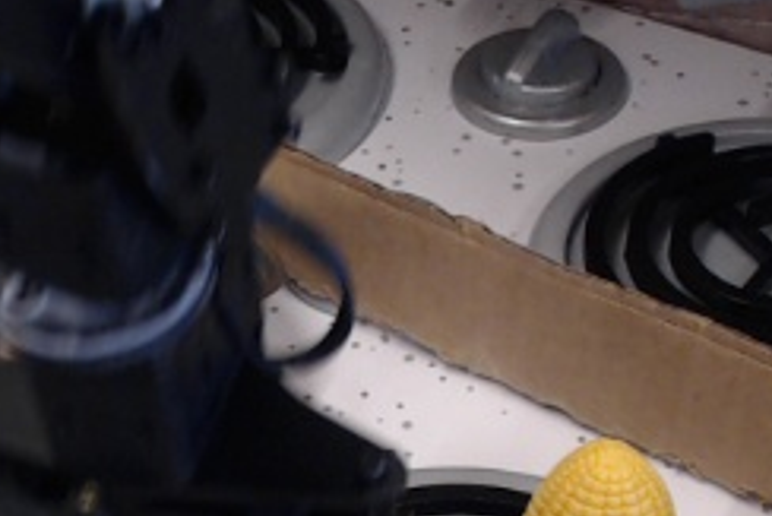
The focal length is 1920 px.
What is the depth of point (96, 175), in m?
0.286
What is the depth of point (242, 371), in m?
0.360
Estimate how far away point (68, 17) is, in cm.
26.5
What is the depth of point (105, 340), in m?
0.309
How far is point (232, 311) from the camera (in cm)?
35.5
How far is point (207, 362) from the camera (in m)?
0.346
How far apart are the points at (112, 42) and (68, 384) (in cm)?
8.6
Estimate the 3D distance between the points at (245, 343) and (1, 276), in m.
0.062
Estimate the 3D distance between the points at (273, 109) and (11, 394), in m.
0.082
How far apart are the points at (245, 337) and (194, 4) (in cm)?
9.8
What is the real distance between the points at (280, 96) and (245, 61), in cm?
1.7
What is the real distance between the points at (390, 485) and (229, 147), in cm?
7.1
